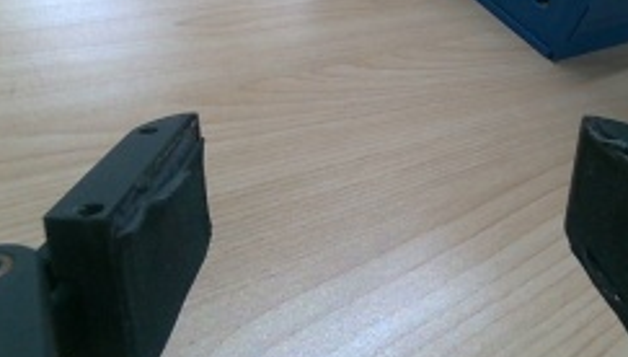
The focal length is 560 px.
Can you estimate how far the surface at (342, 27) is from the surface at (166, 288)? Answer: 9.9 inches
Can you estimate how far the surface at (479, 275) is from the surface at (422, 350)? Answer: 1.7 inches
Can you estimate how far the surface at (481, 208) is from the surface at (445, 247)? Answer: 1.2 inches
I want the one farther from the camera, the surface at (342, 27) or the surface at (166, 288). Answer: the surface at (342, 27)
